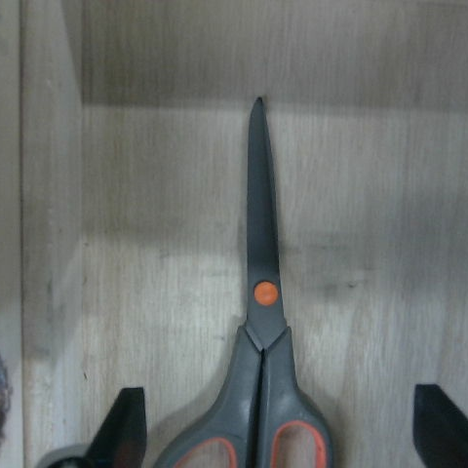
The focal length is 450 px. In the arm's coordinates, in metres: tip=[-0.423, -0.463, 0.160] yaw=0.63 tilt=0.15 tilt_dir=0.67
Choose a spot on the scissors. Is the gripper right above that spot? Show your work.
Scissors: at (261, 402)
Going straight down, the gripper lands at: (258, 363)
Gap right in the picture ~ 0.001 m
Gap up in the picture ~ -0.017 m
Picture right, in the arm's axes = (cos(yaw), sin(yaw)) = (cos(0.63), sin(0.63)) = (0.808, 0.589)
Picture up, in the arm's axes = (-sin(yaw), cos(yaw)) = (-0.589, 0.808)
Move = gap right * picture right + gap up * picture up = 0.001 * (0.808, 0.589) + (-0.017) * (-0.589, 0.808) = (0.011, -0.013) m
Target = tip + move = (-0.423, -0.463) + (0.011, -0.013) = (-0.412, -0.476) m
Length of the move = sqrt(0.011**2 + (-0.013)**2) = 0.017 m
Lined up (within 0.02 m)? 0.017 < 0.02, so yes
